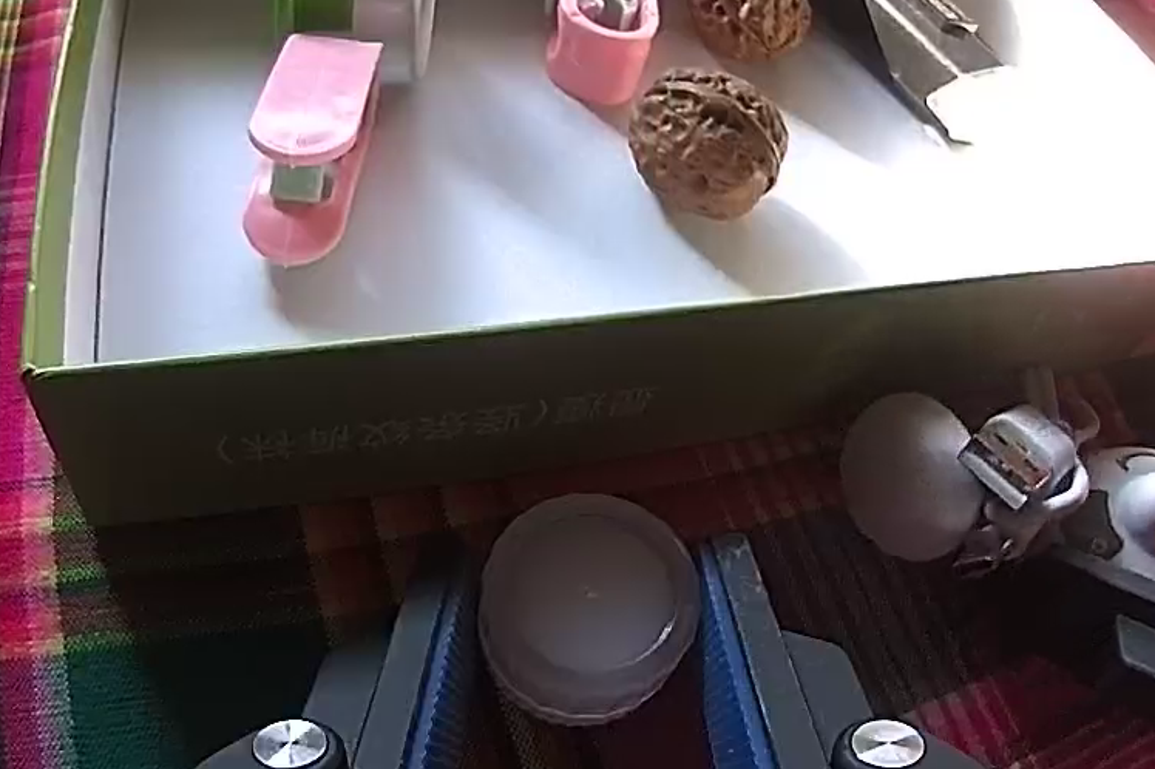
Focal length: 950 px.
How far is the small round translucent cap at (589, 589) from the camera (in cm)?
12.3
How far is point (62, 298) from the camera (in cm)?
11.6
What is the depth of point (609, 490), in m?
0.143
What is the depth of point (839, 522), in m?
0.148
